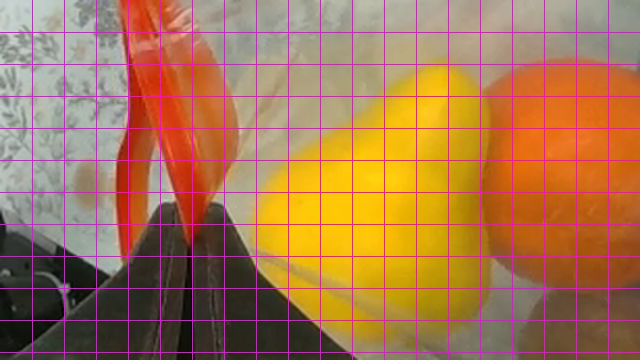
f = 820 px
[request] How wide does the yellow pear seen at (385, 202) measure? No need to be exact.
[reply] 68 mm
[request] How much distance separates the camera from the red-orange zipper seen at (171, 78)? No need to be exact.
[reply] 138 mm
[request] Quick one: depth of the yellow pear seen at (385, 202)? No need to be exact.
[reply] 235 mm
